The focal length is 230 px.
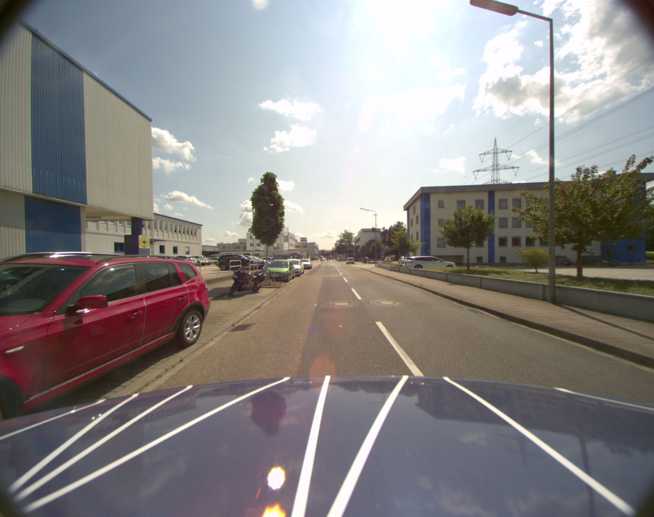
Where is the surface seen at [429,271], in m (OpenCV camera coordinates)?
(6.90, 0.74, 15.74)

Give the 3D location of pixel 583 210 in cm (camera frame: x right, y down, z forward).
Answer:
(965, -192, 869)

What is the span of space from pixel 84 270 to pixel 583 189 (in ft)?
44.2

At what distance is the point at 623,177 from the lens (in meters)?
8.04

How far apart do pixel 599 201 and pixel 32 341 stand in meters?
14.9

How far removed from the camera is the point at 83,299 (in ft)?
8.47

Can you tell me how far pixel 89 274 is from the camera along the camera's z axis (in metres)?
2.81

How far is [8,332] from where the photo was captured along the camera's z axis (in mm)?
2048

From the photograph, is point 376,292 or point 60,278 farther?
point 376,292

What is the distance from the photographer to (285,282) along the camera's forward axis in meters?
15.6

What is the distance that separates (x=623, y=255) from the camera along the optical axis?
33161mm

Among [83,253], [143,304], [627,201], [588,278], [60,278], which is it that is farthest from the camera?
[83,253]

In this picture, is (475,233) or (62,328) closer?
(62,328)

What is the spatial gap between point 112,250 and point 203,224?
1917 centimetres

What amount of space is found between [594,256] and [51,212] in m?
52.5

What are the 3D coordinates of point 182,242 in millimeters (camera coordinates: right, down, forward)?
(-24733, -3047, 39021)

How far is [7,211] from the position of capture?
8.63m

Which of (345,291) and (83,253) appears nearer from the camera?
(345,291)

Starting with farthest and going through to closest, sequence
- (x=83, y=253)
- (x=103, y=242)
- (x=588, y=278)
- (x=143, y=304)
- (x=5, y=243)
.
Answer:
(x=103, y=242) > (x=83, y=253) > (x=5, y=243) > (x=588, y=278) > (x=143, y=304)

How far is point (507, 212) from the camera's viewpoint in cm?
3646

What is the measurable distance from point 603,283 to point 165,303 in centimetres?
989

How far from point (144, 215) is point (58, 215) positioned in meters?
4.34

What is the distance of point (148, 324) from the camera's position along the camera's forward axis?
3240mm
